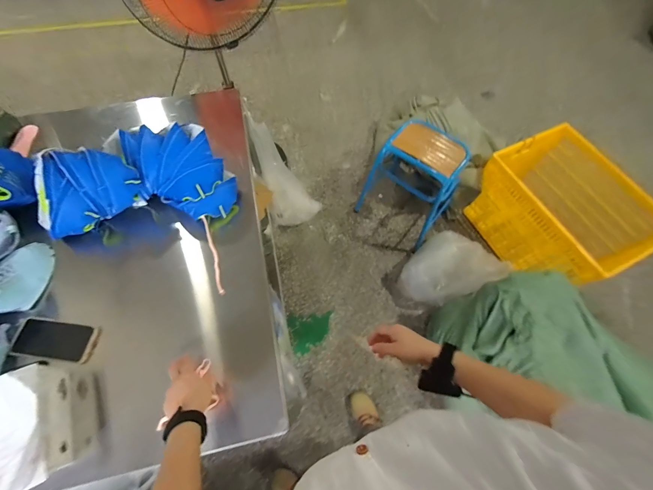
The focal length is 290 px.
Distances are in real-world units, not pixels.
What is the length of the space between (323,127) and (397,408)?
1677 mm

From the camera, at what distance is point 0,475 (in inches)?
17.54

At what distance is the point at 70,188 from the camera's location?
2.110ft

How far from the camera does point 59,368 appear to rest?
59.1 cm

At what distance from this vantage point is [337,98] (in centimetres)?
206.8

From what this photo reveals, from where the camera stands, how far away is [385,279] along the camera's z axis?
4.980 feet

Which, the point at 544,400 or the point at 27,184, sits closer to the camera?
the point at 544,400

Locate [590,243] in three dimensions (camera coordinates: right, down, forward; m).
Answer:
(1.379, -0.007, 1.518)

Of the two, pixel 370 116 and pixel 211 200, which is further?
pixel 370 116

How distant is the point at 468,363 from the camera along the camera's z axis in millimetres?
461

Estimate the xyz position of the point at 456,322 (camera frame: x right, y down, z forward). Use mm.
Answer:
(534, 319, 1196)

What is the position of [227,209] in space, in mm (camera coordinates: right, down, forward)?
(-255, -92, 753)

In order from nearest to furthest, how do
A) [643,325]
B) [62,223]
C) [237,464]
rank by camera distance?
[62,223] < [237,464] < [643,325]

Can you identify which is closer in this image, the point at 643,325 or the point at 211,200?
the point at 211,200

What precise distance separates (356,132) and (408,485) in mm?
1975

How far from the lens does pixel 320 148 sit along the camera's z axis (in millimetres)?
1873

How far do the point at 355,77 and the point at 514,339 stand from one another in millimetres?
1980

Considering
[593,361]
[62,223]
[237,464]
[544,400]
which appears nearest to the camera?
[544,400]

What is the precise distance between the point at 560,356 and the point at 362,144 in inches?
58.71

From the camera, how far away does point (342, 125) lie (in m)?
1.99

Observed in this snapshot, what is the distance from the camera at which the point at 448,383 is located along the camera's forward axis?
49.8 cm

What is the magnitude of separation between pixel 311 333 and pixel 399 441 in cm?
113.0

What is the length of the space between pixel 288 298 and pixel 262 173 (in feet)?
2.03
